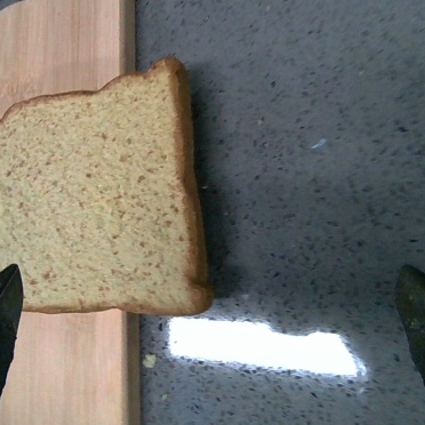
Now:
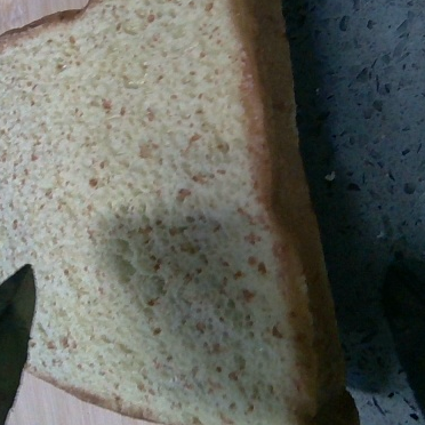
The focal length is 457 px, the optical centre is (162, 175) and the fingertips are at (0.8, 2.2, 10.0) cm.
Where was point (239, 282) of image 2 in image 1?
[164, 217]
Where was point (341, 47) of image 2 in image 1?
[212, 129]
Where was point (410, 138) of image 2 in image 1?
[239, 169]
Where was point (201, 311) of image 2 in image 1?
[143, 235]
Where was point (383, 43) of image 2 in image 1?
[229, 129]
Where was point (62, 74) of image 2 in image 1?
[78, 120]
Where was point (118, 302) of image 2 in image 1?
[93, 240]
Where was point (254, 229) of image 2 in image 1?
[174, 191]
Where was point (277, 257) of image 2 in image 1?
[183, 203]
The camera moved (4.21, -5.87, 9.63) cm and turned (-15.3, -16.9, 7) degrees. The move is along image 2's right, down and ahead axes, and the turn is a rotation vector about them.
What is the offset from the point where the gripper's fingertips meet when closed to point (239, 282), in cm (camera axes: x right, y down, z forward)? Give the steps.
Same point in image 1: (164, 217)
Lens distortion: small
With the camera's turn undone = (164, 217) rotated by (15.3, 16.9, -7) degrees = (302, 83)
Shift in y = 83 - 282 = -199 px
Pixels from centre = 83 - 175 = -92 px
Depth = (focal length * move down - pixels from centre * move ahead) / shift = (457 * (-5.87) - (-92) * 9.63) / (-199) = (-2682.59 - (-885.96)) / (-199) = -1796.63 / (-199) = 9.0 cm
Right of the camera = (x - centre x) * depth / focal length = (239 - 162) * 9.0 / 457 = 1.5 cm
Down from the camera = (y - centre y) * depth / focal length = (282 - 175) * 9.0 / 457 = 2.1 cm
From the fingertips = (right, down, depth) - fingertips = (1.5, 2.1, 9.0) - (0.8, 2.2, 10.0) = (0.7, -0.1, -1.0) cm
Between the fingers? yes
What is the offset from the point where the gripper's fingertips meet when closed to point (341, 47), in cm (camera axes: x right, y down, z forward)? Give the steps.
Same point in image 1: (212, 129)
Lens distortion: small
With the camera's turn undone = (212, 129) rotated by (15.3, 16.9, -7) degrees = (352, -27)
Shift in y = -27 - 47 = -74 px
Pixels from centre = -27 - 175 = -202 px
Depth = (focal length * move down - pixels from centre * move ahead) / shift = (457 * (-5.87) - (-202) * 9.63) / (-74) = (-2682.59 - (-1945.26)) / (-74) = -737.33 / (-74) = 10.0 cm
Right of the camera = (x - centre x) * depth / focal length = (341 - 162) * 10.0 / 457 = 3.9 cm
Down from the camera = (y - centre y) * depth / focal length = (47 - 175) * 10.0 / 457 = -2.8 cm
From the fingertips = (right, down, depth) - fingertips = (3.9, -2.8, 10.0) - (0.8, 2.2, 10.0) = (3.1, -5.0, 0.0) cm
Between the fingers? no
